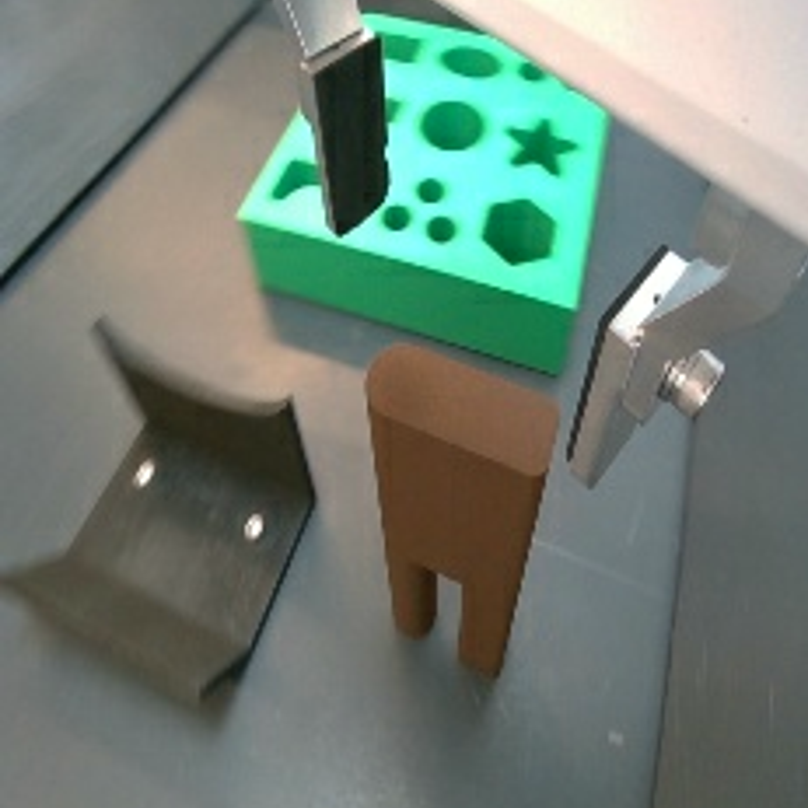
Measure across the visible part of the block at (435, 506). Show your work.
Actual size ≈ 5.8 cm
Edge pixels: (380, 494), (533, 529)
Size in the image = √((533 - 380)² + (529 - 494)²) = 157 px
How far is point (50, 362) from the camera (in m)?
0.376
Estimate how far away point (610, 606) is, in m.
0.300
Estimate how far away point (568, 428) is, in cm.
35.3
